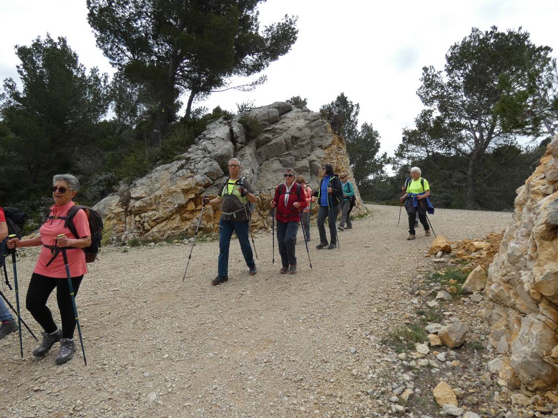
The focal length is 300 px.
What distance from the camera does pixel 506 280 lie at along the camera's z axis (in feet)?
9.59

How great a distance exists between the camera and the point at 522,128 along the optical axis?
48.2 feet

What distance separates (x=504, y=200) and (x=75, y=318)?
28683 mm

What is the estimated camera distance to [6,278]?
3908 millimetres

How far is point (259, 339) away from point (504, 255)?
289cm

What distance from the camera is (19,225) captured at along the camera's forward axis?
3.78 meters

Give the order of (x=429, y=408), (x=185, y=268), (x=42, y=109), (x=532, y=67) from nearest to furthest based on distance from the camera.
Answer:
(x=429, y=408)
(x=185, y=268)
(x=532, y=67)
(x=42, y=109)

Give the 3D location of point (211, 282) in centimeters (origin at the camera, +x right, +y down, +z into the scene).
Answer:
(-127, 137, 554)

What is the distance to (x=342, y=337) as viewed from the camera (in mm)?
3490

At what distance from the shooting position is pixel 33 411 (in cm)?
258

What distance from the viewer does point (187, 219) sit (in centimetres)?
1077

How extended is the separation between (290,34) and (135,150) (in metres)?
10.6

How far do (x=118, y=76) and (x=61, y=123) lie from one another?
4.47m

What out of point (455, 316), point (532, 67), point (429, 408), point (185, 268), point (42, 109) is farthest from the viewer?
point (42, 109)

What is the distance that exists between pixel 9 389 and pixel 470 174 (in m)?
26.2

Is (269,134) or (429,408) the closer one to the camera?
(429,408)

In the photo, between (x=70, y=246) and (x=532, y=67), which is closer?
(x=70, y=246)

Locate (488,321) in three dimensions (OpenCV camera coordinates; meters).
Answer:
(2.34, 1.26, 3.30)

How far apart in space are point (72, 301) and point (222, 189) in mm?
2893

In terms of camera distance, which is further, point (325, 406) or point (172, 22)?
point (172, 22)

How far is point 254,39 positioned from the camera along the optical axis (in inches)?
621

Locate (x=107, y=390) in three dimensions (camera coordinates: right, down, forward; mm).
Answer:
(-1618, 1714, 2787)

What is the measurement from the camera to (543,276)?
2.20 m
